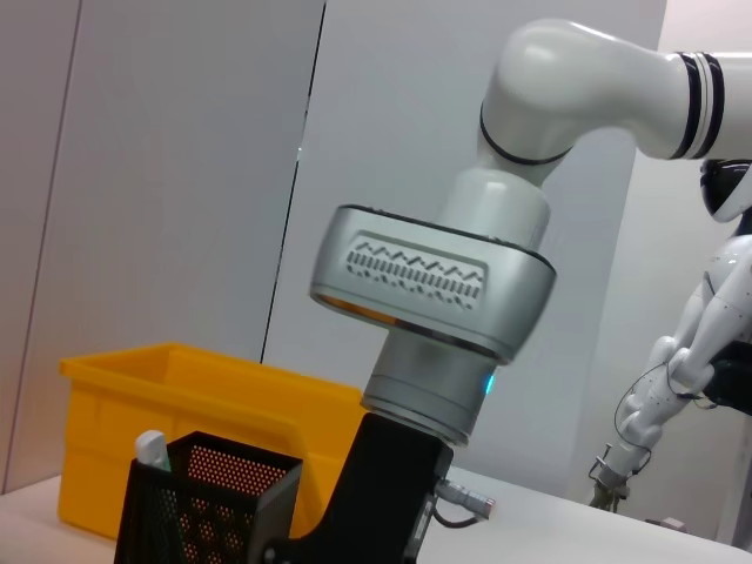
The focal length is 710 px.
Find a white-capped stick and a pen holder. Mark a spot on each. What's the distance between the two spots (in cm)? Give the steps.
White-capped stick: pixel (153, 449), depth ≈ 37.3 cm
Pen holder: pixel (210, 504), depth ≈ 36.1 cm
Gap in the image plane ≈ 4.1 cm
Depth gap = 37.3 − 36.1 = 1.2 cm
Distance = √(gap in the image plane² + depth gap²) = √(4.1² + 1.2²) = 4.3 cm
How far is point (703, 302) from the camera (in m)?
2.079
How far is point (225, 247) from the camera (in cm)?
79.5
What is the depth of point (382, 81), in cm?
88.6
